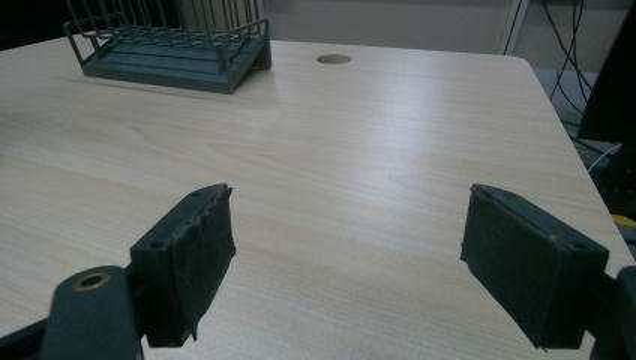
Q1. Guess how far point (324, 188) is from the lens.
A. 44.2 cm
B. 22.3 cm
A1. B

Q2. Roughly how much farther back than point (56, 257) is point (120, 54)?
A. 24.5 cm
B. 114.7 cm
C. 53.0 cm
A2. A

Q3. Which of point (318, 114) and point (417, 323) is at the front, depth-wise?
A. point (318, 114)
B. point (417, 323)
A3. B

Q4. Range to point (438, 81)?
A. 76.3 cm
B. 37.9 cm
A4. B

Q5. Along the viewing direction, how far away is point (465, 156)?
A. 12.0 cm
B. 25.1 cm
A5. B

